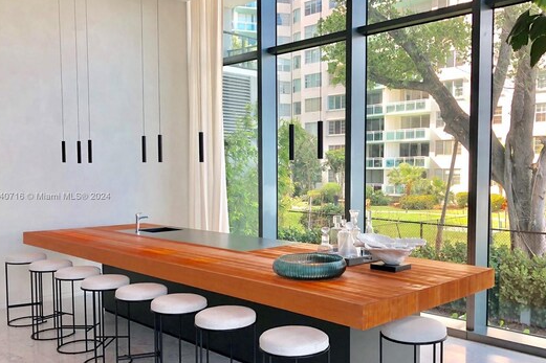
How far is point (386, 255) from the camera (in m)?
3.14
